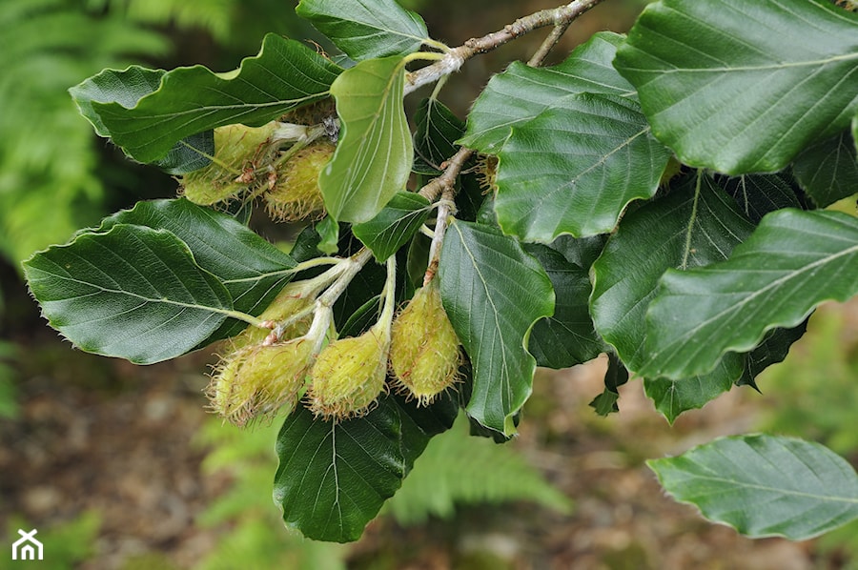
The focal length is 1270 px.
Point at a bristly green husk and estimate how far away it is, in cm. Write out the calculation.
Position in the image: (424, 346)
Edges: (423, 287), (425, 404)
Apparent size = √((425 - 423)² + (404 - 287)²) = 117 px
True size ≈ 2.6 cm
Depth = focal length · true size / apparent size = 1270 · 2.6 / 117 = 28.2 cm
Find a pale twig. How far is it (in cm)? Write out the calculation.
Position in the image: (443, 204)
Edges: (424, 285), (461, 147)
Apparent size = √((461 - 424)² + (285 - 147)²) = 143 px
True size ≈ 3.2 cm
Depth = focal length · true size / apparent size = 1270 · 3.2 / 143 = 28.4 cm
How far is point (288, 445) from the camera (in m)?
0.29
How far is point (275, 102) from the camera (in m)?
0.27
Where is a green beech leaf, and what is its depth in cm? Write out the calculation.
Position in the image: (201, 96)
Edges: (87, 117), (340, 70)
Apparent size = √((340 - 87)² + (117 - 70)²) = 257 px
True size ≈ 5.4 cm
Depth = focal length · true size / apparent size = 1270 · 5.4 / 257 = 26.7 cm
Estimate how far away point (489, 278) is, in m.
0.27
